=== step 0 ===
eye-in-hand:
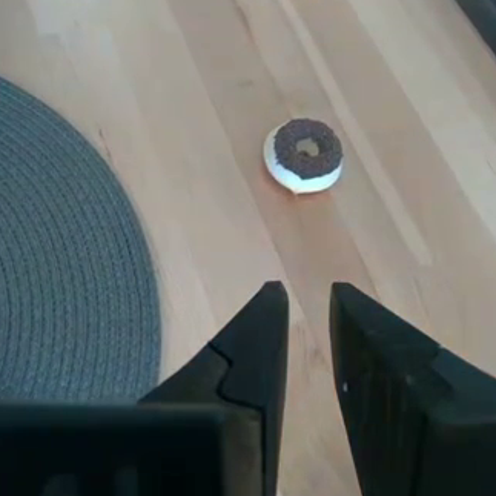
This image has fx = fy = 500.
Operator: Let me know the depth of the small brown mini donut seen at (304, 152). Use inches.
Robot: 12.1 inches
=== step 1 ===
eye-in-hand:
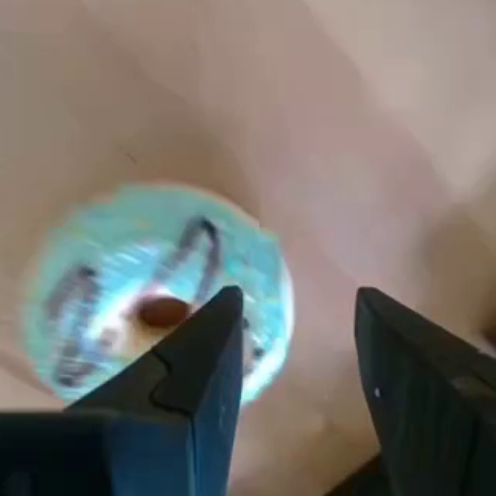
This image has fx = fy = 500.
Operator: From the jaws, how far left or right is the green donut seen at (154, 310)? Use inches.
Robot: Left 1.7 inches
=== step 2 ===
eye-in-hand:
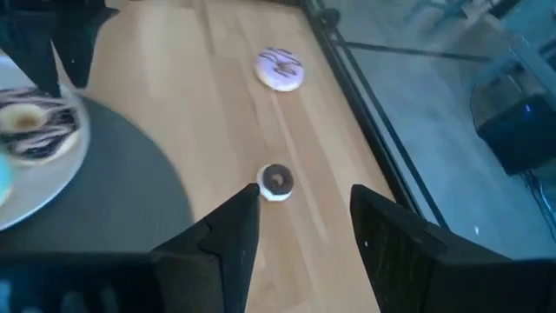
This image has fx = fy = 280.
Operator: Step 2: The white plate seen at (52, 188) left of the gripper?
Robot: Yes
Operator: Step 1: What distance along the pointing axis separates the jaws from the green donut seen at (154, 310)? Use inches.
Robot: 1.6 inches
